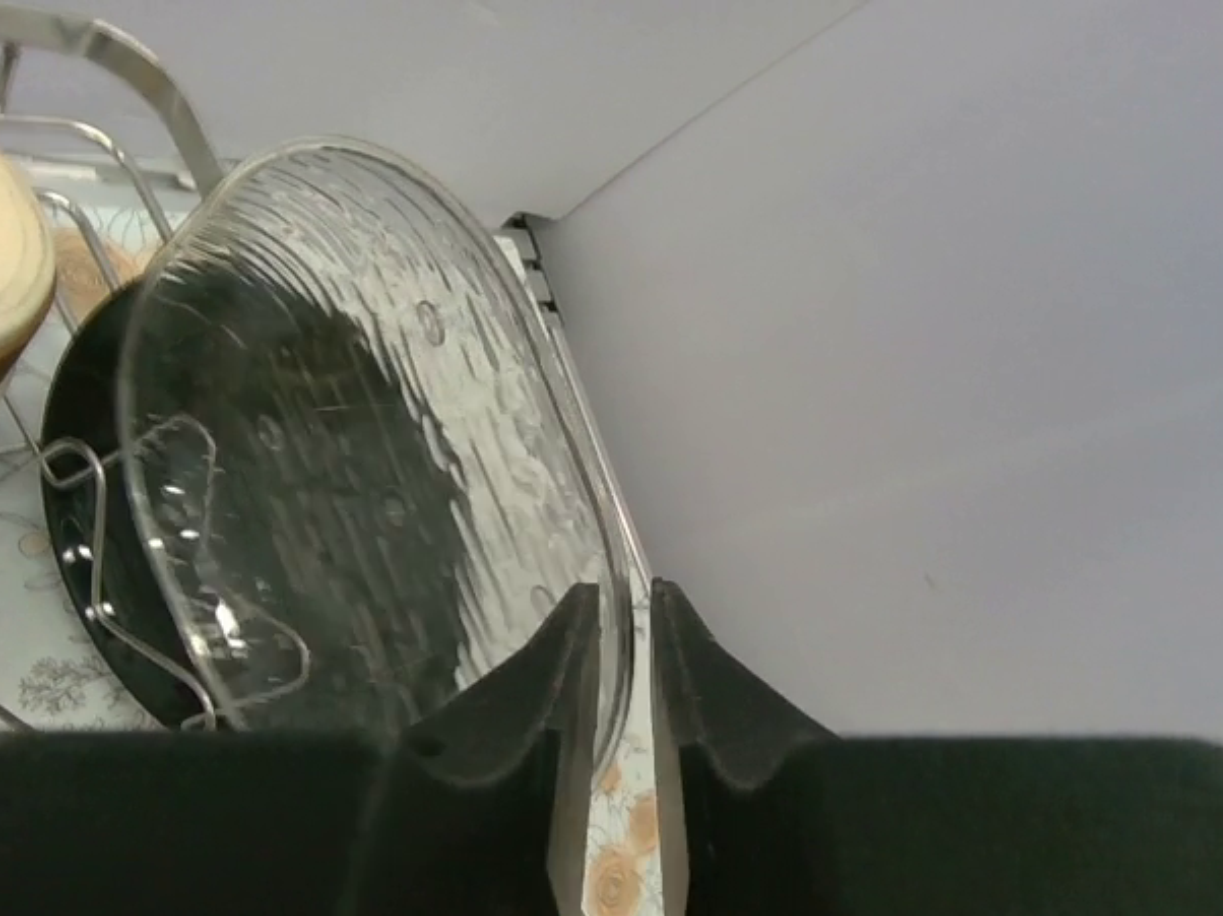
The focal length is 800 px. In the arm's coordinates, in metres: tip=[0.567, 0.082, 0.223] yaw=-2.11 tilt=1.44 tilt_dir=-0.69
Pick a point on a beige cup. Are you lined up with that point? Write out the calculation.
Beige cup: at (17, 263)
Spot straight below the gripper: (186, 743)
Error right in the image ≈ -0.099 m
Error up in the image ≈ 0.071 m
Image right, in the arm's axes = (cos(yaw), sin(yaw)) = (cos(-2.11), sin(-2.11)) = (-0.513, -0.858)
Image up, in the arm's axes = (-sin(yaw), cos(yaw)) = (0.858, -0.513)
Move = error right × image right + error up × image up = -0.099 × (-0.513, -0.858) + 0.071 × (0.858, -0.513) = (0.112, 0.049) m
New position = tip + move = (0.567, 0.082) + (0.112, 0.049) = (0.679, 0.131) m
Length of the move = √(0.112² + 0.049²) = 0.122 m
Lined up (within 0.02 m)? 0.122 ≥ 0.02, so no
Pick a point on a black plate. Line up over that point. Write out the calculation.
Black plate: at (68, 395)
Spot straight below the gripper: (186, 743)
Error right in the image ≈ -0.075 m
Error up in the image ≈ 0.078 m
Image right, in the arm's axes = (cos(yaw), sin(yaw)) = (cos(-2.11), sin(-2.11)) = (-0.513, -0.858)
Image up, in the arm's axes = (-sin(yaw), cos(yaw)) = (0.858, -0.513)
Move = error right × image right + error up × image up = -0.075 × (-0.513, -0.858) + 0.078 × (0.858, -0.513) = (0.105, 0.024) m
New position = tip + move = (0.567, 0.082) + (0.105, 0.024) = (0.672, 0.106) m
Length of the move = √(0.105² + 0.024²) = 0.108 m
Lined up before moving (within 0.02 m)? 0.108 ≥ 0.02, so no
